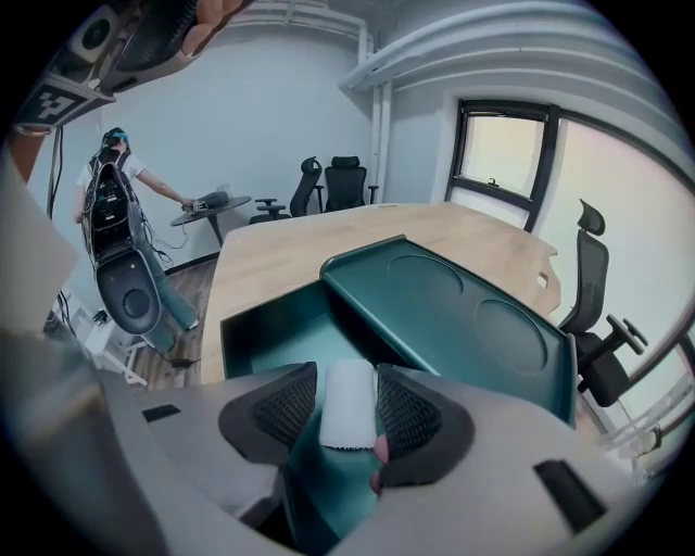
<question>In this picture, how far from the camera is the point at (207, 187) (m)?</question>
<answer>1.28</answer>
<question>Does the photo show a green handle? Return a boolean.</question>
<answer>False</answer>
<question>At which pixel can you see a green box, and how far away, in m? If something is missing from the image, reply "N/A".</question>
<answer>(272, 325), 0.16 m</answer>
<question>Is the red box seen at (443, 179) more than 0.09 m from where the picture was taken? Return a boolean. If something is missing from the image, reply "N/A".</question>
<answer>N/A</answer>
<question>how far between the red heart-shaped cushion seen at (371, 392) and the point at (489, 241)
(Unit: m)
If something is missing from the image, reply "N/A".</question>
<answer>N/A</answer>
